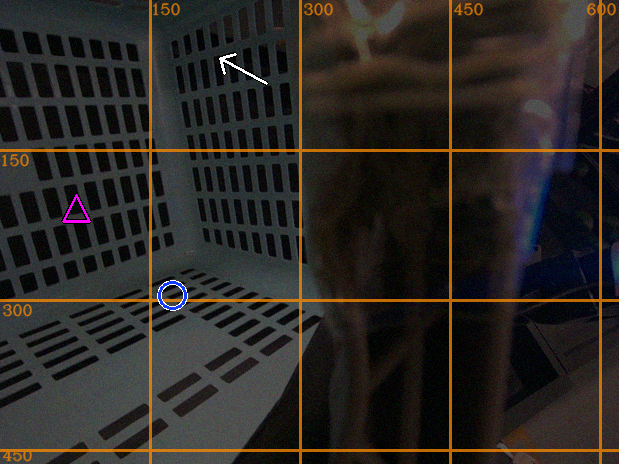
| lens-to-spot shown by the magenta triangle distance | 291 mm |
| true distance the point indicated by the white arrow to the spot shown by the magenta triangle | 158 mm |
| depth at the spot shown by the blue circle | 310 mm |
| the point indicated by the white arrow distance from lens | 295 mm |
